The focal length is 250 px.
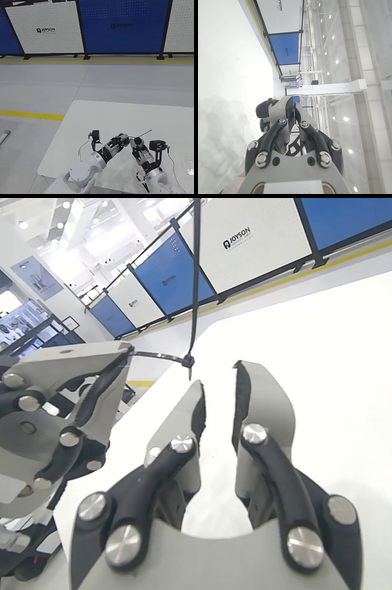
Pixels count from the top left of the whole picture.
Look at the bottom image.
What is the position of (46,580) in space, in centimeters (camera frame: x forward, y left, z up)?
(139.5, 78.7, -99.6)

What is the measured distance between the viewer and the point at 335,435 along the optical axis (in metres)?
0.214

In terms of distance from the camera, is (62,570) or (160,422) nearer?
(160,422)

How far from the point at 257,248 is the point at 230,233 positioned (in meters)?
0.321

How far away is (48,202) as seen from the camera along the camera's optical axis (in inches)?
192.32

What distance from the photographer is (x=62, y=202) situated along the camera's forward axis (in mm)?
5023

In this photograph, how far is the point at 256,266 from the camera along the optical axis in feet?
7.989

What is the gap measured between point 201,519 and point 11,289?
552.1cm

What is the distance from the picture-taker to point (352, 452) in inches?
7.64

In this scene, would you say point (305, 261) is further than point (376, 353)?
Yes

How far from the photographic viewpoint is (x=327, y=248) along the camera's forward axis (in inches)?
74.84

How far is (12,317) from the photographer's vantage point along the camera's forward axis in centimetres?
426.3

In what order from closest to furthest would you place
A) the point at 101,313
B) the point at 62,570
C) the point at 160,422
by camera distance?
the point at 160,422 < the point at 62,570 < the point at 101,313

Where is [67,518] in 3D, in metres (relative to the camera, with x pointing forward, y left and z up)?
(0.401, 0.196, -0.194)

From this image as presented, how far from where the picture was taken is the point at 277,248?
2.155m

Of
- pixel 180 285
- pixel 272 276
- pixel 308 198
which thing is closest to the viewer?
pixel 308 198

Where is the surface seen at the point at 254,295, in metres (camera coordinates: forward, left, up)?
(2.397, -0.656, 1.049)

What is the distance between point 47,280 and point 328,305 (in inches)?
208.08

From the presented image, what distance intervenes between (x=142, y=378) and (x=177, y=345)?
56.9 centimetres

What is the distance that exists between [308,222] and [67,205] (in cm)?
543.9

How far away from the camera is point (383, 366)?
0.753 feet

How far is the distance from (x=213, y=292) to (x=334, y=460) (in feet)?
10.378

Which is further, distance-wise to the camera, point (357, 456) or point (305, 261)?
point (305, 261)
